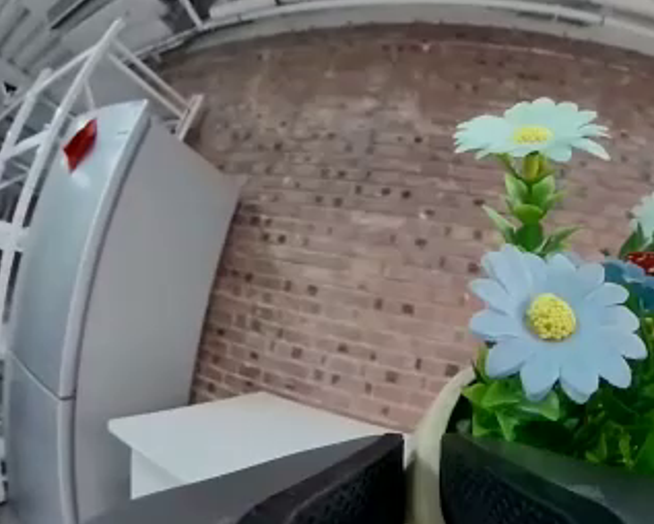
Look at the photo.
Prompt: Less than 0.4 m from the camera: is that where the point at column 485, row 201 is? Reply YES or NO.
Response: NO

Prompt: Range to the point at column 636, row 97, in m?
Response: Approximately 0.809 m

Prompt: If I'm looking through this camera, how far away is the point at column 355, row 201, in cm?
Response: Approximately 117.3 cm

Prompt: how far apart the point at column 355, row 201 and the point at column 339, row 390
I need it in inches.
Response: Approximately 27.3 in

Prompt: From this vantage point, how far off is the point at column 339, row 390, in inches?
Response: Approximately 40.7 in

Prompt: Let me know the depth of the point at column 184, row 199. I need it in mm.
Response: Approximately 1066 mm

